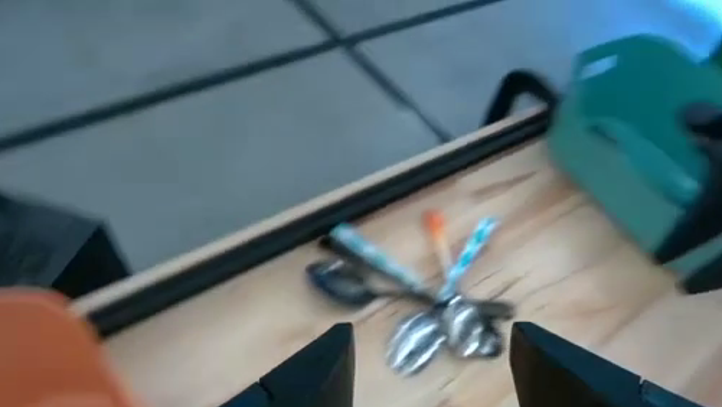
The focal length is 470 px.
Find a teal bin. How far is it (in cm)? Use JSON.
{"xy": [627, 176], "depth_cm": 51.1}
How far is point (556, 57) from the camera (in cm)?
234.0
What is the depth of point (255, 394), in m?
0.070
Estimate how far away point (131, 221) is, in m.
1.442
